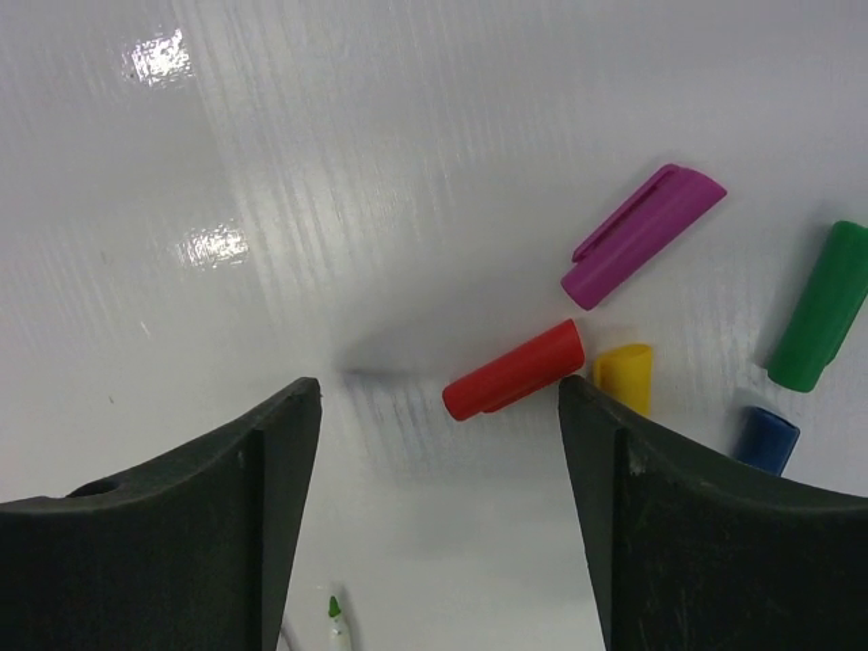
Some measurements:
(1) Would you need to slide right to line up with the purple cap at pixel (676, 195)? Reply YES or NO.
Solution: YES
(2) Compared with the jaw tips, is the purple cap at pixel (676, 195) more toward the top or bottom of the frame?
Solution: Top
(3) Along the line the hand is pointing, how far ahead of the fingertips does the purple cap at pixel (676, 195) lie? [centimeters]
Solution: 1.9 centimeters
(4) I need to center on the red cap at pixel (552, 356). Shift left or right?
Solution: Right
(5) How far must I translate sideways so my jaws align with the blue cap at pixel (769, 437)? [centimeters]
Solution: Right: 8.7 centimeters
